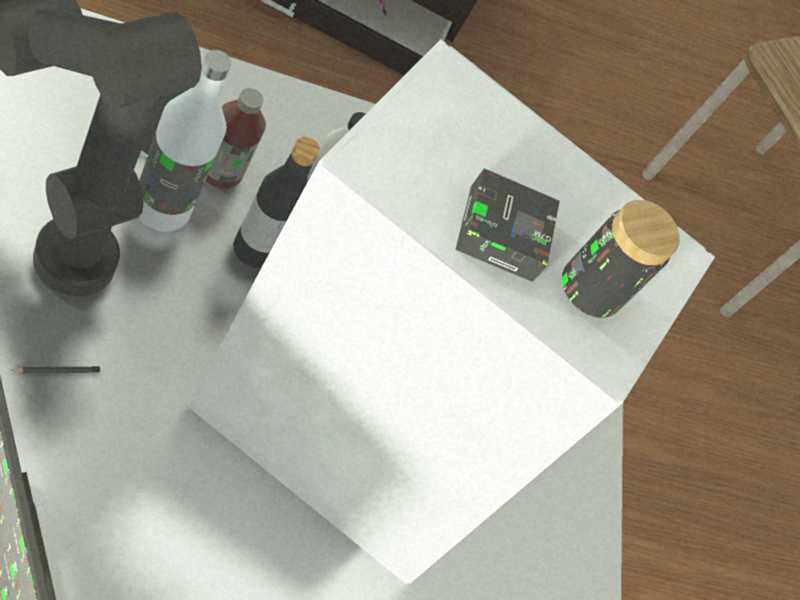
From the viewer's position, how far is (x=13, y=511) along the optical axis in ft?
3.513

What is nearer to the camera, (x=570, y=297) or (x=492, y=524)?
(x=570, y=297)

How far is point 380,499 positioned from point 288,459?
12.6 centimetres

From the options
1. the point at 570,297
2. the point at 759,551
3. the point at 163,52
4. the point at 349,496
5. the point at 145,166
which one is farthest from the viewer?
the point at 759,551

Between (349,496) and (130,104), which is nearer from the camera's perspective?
(130,104)

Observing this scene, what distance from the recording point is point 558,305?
118.3 centimetres

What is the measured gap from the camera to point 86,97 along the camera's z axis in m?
1.745

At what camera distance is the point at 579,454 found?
175.0cm

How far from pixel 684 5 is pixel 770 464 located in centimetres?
130.5

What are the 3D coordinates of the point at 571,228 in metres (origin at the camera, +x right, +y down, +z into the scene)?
(0.159, -0.066, 1.233)

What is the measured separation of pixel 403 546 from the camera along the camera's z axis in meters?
1.518

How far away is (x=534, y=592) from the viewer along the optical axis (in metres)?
1.628

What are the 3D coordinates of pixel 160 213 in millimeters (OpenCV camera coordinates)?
(-299, -108, 1654)

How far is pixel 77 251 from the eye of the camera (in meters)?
1.548

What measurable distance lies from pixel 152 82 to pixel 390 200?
0.886 feet

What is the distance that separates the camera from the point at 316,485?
1537 mm

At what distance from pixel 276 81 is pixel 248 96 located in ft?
0.794

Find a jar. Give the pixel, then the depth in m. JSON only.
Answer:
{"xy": [620, 258], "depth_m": 1.114}
